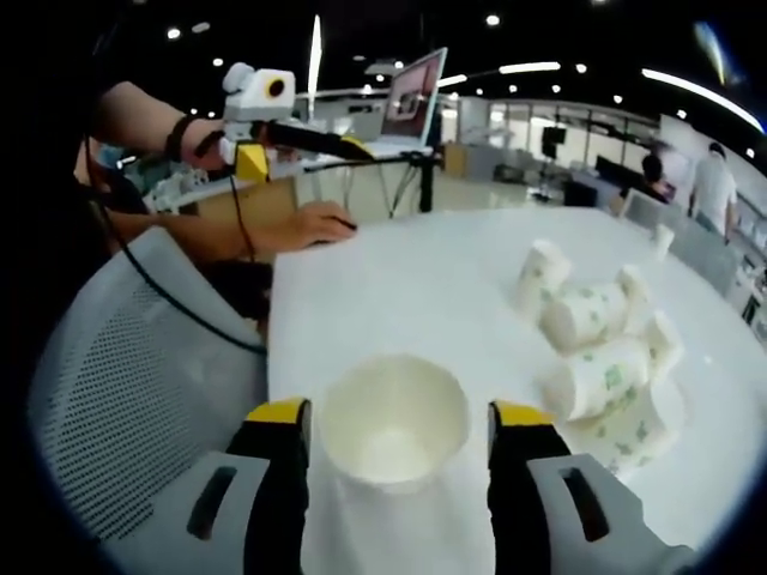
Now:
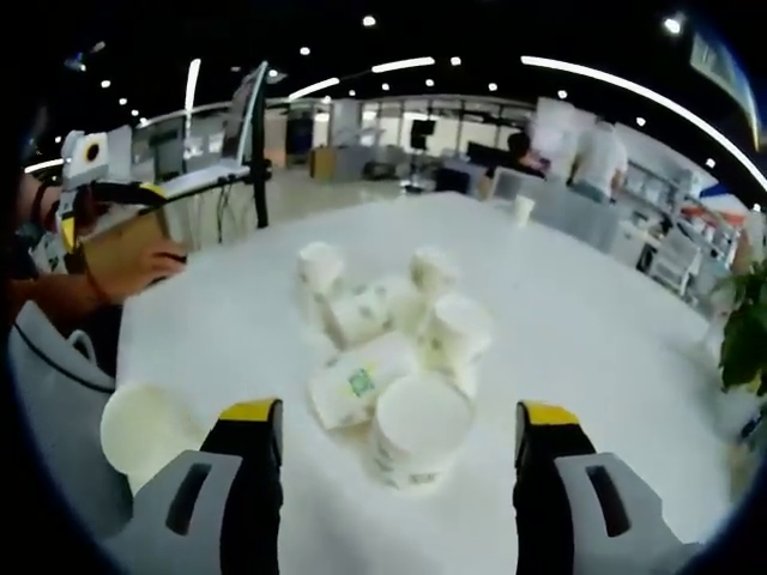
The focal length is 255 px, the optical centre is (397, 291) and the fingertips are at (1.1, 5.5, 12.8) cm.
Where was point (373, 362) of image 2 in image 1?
[622, 360]
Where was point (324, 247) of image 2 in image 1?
[549, 245]
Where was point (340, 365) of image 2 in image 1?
[597, 360]
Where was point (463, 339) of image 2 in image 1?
[672, 353]
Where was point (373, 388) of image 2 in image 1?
[620, 384]
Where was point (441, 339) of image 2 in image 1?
[657, 350]
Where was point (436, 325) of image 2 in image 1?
[656, 337]
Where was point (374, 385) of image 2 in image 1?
[621, 381]
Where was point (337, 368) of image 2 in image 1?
[594, 362]
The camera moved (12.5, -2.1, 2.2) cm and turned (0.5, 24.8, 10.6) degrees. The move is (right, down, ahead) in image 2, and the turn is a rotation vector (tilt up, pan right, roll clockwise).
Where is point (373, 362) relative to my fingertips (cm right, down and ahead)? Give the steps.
Match in image 1: (622, 360)
Lens distortion: too large to triangulate
Depth by eye ≈ 17.5 cm
Right of the camera = (x − centre x) × depth / focal length = (373 − 397) × 17.5 / 255 = -1.6 cm
Down from the camera = (y − centre y) × depth / focal length = (362 − 291) × 17.5 / 255 = 4.9 cm
Offset = (right, down, depth) − fingertips = (-1.6, 4.9, 17.5) − (1.1, 5.5, 12.8) = (-2.7, -0.6, 4.7) cm
If I closed now, would that point be between the fingertips? no
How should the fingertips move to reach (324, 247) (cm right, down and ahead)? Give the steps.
Match in image 1: (549, 245)
Lens distortion: too large to triangulate
Depth by eye ≈ 27.5 cm
Right of the camera ≈ -8.2 cm
Down from the camera ≈ -5.0 cm
Offset = (right, down, depth) − fingertips = (-8.2, -5.0, 27.5) − (1.1, 5.5, 12.8) = (-9.3, -10.5, 14.7) cm
If I closed now, would that point be between the fingertips? no
